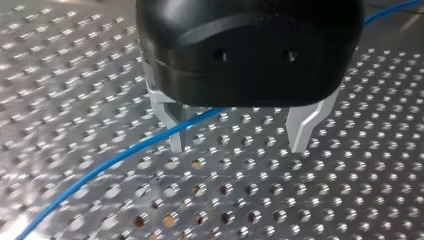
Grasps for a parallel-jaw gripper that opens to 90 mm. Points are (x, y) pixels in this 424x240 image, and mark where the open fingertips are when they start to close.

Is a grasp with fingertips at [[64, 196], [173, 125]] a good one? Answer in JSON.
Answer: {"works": true}

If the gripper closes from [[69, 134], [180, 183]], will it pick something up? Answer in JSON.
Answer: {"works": false, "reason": "slips"}

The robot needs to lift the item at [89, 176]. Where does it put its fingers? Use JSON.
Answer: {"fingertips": [[58, 185], [179, 132]]}

